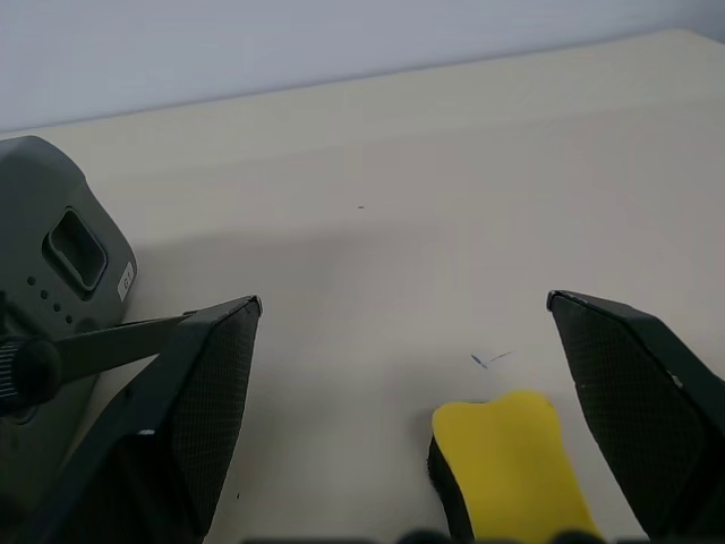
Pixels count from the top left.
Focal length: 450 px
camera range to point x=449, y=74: 43.4 cm
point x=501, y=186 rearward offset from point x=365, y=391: 9.5 cm
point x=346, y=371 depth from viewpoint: 18.8 cm
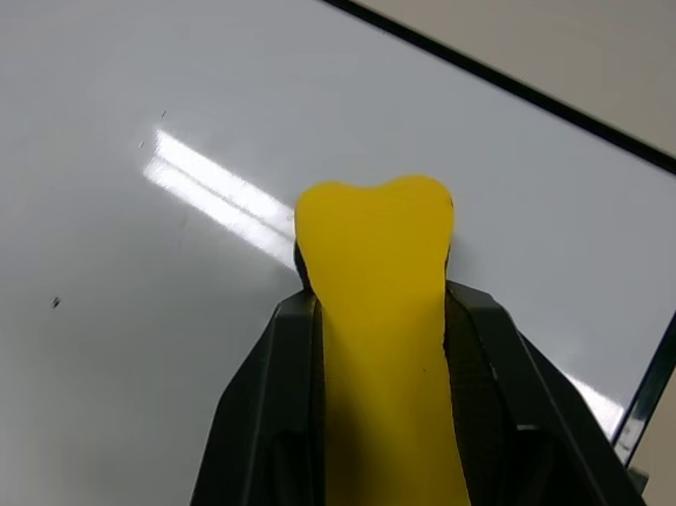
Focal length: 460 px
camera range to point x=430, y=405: 8.8 cm
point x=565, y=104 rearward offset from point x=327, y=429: 4.4 cm
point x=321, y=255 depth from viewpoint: 9.9 cm
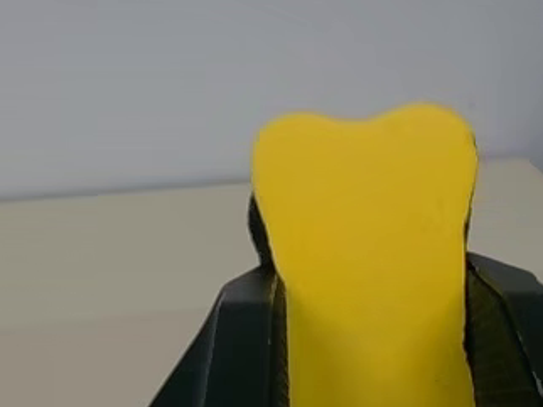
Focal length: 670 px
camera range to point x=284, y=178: 9.7 cm
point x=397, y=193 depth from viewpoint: 9.6 cm
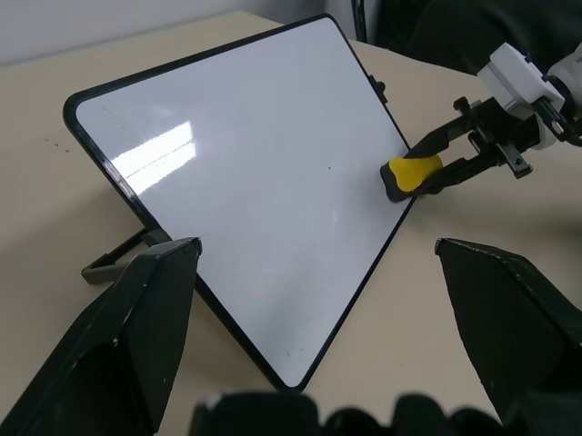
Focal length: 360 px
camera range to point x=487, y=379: 7.8 cm
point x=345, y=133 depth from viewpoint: 25.8 cm
